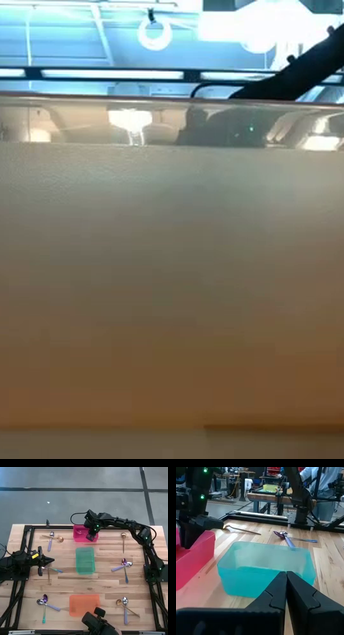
The range from the camera to the spot at (290,605) is 3.4 inches.
The depth of the spot at (230,508) is 171.0 inches.
The photo places the spot at (202,539) at a depth of 17.7 inches.
Of the two, the spot at (281,561) and the spot at (302,493), the farther is the spot at (302,493).
